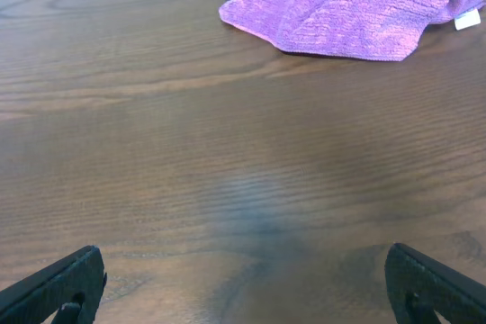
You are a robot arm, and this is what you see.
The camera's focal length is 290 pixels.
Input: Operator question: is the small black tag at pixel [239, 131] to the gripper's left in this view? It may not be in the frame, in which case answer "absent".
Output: absent
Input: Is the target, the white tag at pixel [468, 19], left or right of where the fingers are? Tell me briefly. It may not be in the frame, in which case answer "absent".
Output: The lateral correction needed for the white tag at pixel [468, 19] is to the right.
